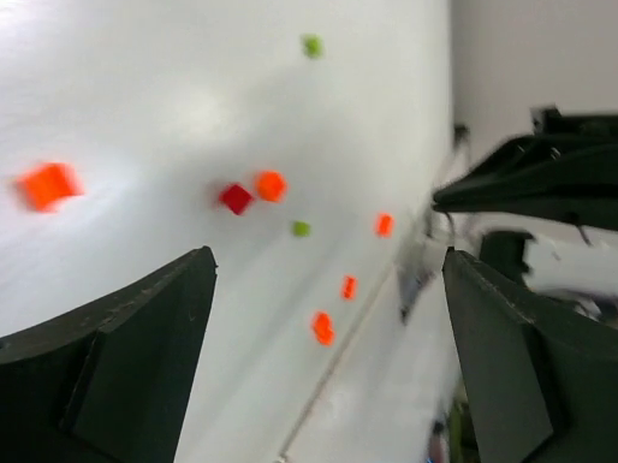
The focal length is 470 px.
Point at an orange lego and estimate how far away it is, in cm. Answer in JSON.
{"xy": [51, 182], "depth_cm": 20.3}
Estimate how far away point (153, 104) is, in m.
0.25
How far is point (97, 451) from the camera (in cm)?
8.1
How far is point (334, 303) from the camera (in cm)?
48.5
